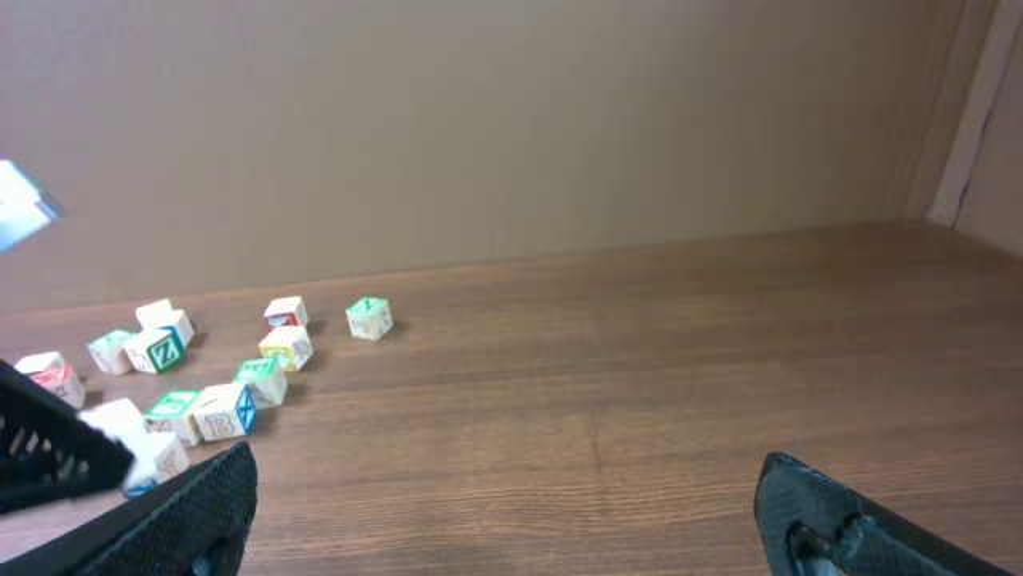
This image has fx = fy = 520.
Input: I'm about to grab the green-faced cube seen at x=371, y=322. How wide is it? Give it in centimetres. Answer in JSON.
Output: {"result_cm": 4.0}
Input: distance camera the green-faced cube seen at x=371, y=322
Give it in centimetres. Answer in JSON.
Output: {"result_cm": 48.7}
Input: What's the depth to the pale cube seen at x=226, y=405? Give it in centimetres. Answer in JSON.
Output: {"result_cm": 37.5}
